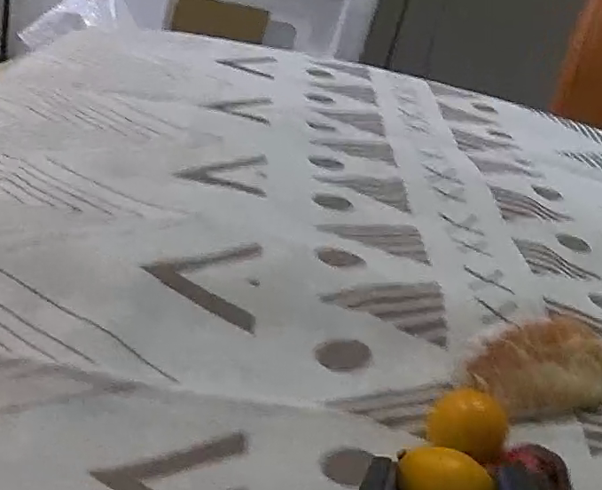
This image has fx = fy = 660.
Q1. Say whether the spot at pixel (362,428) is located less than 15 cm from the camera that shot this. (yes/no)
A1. no

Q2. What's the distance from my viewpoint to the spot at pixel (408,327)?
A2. roughly 23.4 cm

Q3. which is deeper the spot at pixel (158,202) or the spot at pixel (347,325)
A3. the spot at pixel (158,202)

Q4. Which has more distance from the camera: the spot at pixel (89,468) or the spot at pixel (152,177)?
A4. the spot at pixel (152,177)

